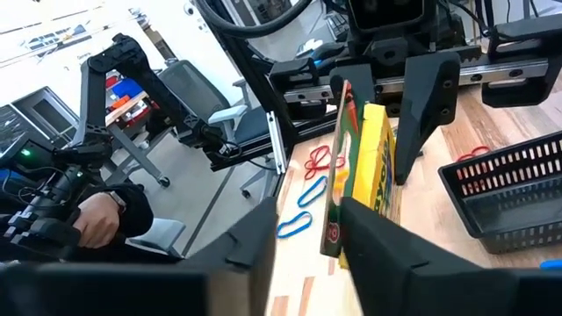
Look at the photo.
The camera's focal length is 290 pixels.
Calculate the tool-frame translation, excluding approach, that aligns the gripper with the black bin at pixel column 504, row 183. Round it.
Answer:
Right: 26 centimetres, down: 9 centimetres.
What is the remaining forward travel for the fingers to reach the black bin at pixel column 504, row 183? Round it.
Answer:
22 centimetres.
